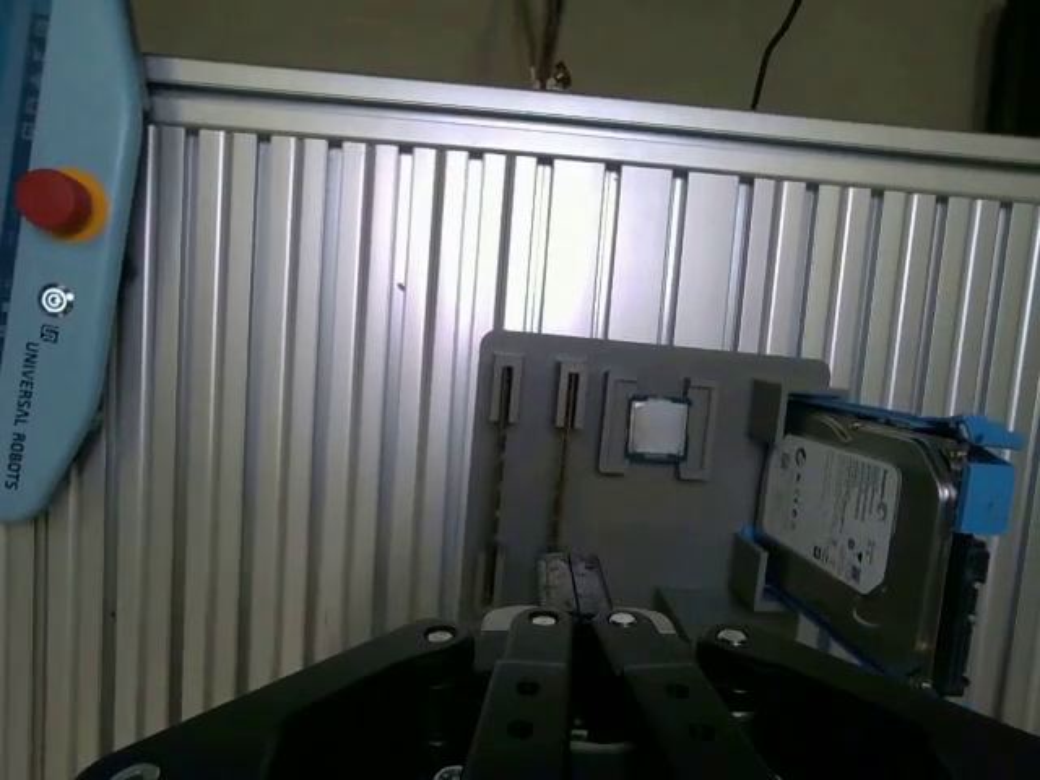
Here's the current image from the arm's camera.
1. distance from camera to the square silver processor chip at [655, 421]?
362 millimeters
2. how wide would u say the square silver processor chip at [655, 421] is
33 millimeters
